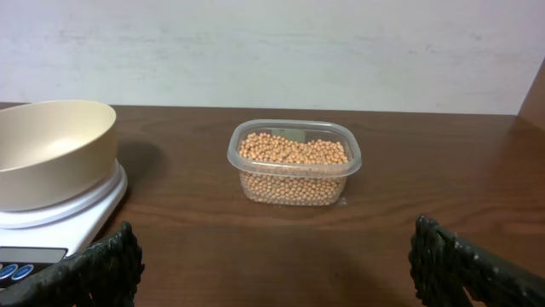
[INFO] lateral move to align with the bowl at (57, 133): left by 286 millimetres
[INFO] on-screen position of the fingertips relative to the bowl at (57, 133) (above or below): below
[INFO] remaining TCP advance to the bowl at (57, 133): 269 millimetres
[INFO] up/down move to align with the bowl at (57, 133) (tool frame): down by 58 millimetres
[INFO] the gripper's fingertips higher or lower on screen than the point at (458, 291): higher
